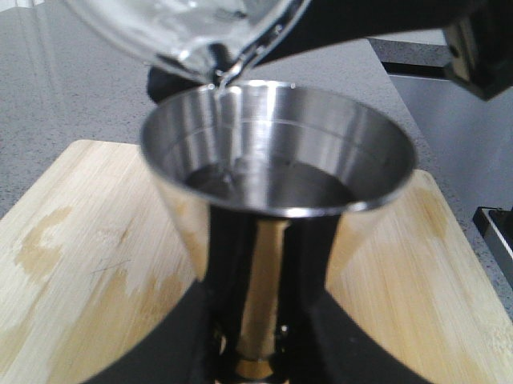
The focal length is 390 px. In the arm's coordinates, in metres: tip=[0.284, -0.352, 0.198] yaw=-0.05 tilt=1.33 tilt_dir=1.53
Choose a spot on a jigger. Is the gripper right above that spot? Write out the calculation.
Jigger: pixel (276, 188)
Going straight down, the gripper lands at: (255, 288)
Error right in the image ≈ 0.004 m
Error up in the image ≈ -0.002 m
Image right, in the arm's axes = (cos(yaw), sin(yaw)) = (cos(-0.05), sin(-0.05)) = (0.999, -0.050)
Image up, in the arm's axes = (-sin(yaw), cos(yaw)) = (0.050, 0.999)
Move = error right × image right + error up × image up = 0.004 × (0.999, -0.050) + (-0.002) × (0.050, 0.999) = (0.004, -0.002) m
Goal = tip + move = (0.284, -0.352) + (0.004, -0.002) = (0.288, -0.354) m
Distance to move = √(0.004² + (-0.002)²) = 0.004 m
Lined up (within 0.02 m)? 0.004 < 0.02, so yes
